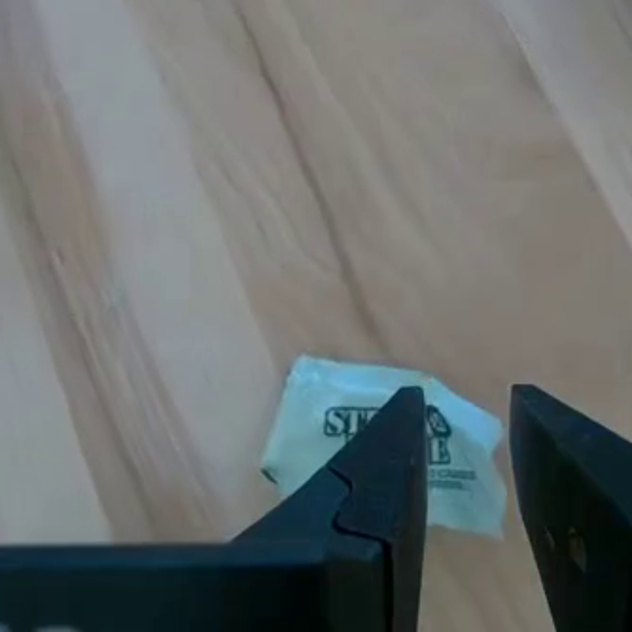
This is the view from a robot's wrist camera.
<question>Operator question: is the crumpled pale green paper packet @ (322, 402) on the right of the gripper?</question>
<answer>Nope</answer>
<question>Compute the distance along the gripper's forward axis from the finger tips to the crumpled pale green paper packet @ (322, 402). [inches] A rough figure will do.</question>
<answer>1 inch</answer>
